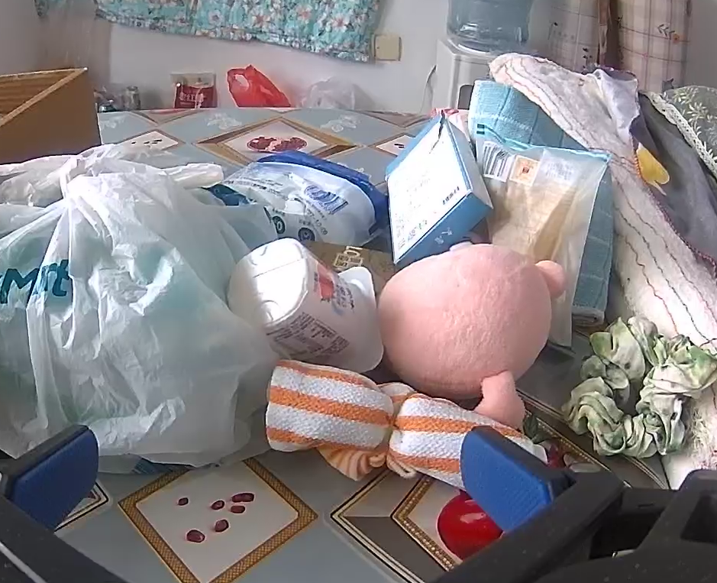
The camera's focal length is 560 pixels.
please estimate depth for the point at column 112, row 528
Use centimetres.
Approximately 27.5 centimetres
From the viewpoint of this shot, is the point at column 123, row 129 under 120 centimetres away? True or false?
True
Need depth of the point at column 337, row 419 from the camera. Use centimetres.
Approximately 29.8 centimetres
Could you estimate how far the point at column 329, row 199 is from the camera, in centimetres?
Approximately 49.5 centimetres
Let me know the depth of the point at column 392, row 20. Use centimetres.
Approximately 203.7 centimetres
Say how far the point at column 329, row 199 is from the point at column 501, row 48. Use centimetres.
Approximately 170.7 centimetres
